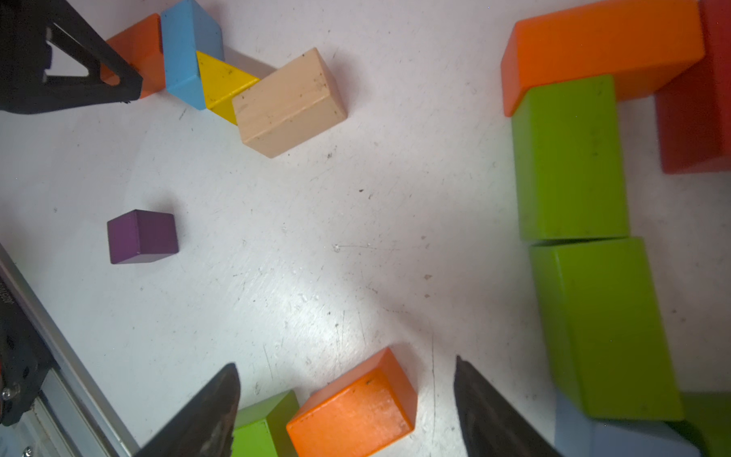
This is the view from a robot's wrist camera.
is the camera less than 4 in away from the green block at 259,430 Answer: no
Is the orange brick at 600,39 further away from the camera than the point at 171,190? Answer: no
I'd like the distance from the camera to the point at 433,353. (in inches) Answer: roughly 6.1 in
Tell me how far into the scene the point at 455,58 sits, measured from the camera. (in inches) Answer: roughly 6.3 in
What depth does the camera see the point at 51,328 at in inches? Answer: roughly 9.2 in
The point at 527,308 is how far from the camera in inches? Answer: roughly 5.7 in
I'm trying to tell which is farther from the camera, the point at 521,440 or the point at 564,301. Answer: the point at 564,301
